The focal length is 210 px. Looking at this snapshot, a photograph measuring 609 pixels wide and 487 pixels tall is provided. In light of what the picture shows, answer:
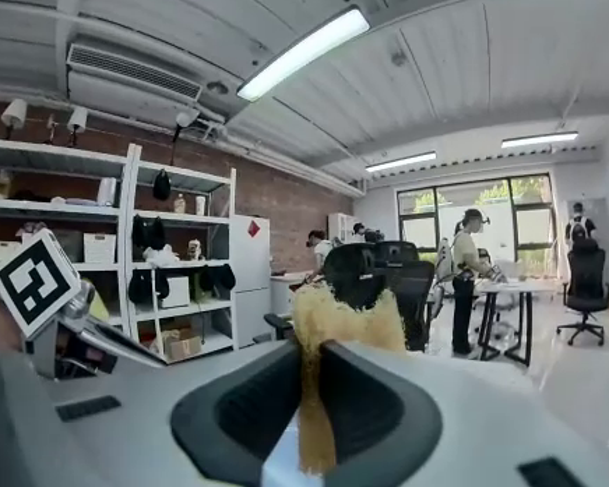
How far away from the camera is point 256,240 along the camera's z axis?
7.590 feet

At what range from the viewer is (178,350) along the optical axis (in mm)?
1522

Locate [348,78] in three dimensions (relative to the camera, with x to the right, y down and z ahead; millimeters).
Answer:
(443, -1714, 1792)

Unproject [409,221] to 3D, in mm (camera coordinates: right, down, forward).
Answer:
(2410, -506, 4423)

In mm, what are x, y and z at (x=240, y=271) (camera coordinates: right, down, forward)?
(-672, 296, 2155)

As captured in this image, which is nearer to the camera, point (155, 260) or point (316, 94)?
point (155, 260)

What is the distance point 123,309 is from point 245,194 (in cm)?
211.1

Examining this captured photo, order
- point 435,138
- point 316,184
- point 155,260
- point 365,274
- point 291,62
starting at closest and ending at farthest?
point 365,274 → point 291,62 → point 155,260 → point 435,138 → point 316,184

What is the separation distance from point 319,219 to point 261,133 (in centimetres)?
198.9

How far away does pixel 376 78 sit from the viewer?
1.750m

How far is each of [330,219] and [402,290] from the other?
3.168 meters

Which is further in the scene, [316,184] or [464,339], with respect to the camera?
[316,184]

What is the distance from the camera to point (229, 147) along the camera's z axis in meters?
2.436

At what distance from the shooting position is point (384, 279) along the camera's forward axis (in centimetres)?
111.4

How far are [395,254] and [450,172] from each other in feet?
12.518

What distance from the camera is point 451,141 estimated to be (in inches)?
109.79

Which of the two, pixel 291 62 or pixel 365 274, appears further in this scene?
pixel 291 62

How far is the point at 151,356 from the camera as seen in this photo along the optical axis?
182 millimetres

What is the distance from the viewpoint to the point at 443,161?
3.570m

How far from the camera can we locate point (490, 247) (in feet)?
10.662

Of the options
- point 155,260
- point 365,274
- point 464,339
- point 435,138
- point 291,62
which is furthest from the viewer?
point 435,138

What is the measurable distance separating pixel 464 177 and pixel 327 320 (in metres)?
5.031

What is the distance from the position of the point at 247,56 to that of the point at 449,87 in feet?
6.934
